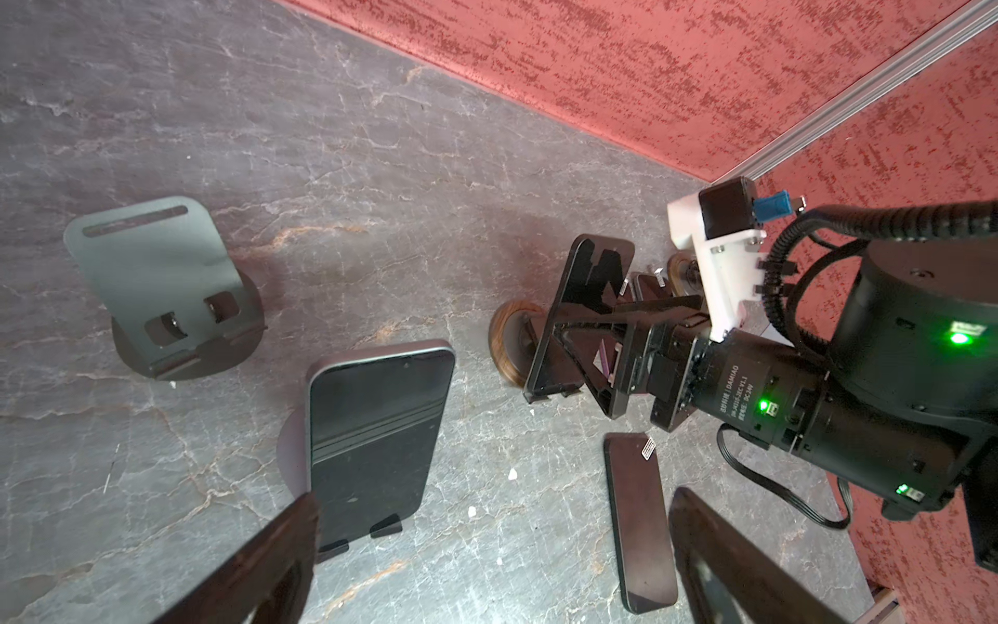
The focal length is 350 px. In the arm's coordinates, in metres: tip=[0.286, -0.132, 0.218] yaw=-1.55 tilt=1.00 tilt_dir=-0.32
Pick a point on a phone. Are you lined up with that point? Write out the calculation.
Phone: at (376, 399)
Where the gripper would land if it went straight down: (376, 501)
Offset right in the image ~ -0.020 m
Offset up in the image ~ 0.043 m
Image right, in the arm's axes = (cos(yaw), sin(yaw)) = (cos(-1.55), sin(-1.55)) = (0.021, -1.000)
Image up, in the arm's axes = (-sin(yaw), cos(yaw)) = (1.000, 0.021)
Move = offset right * image right + offset up * image up = -0.020 * (0.021, -1.000) + 0.043 * (1.000, 0.021) = (0.043, 0.021) m
Target = tip + move = (0.286, -0.132) + (0.043, 0.021) = (0.329, -0.111) m
Length of the move = sqrt(0.043**2 + 0.021**2) = 0.048 m
Lined up (within 0.02 m)? 0.048 >= 0.02, so no
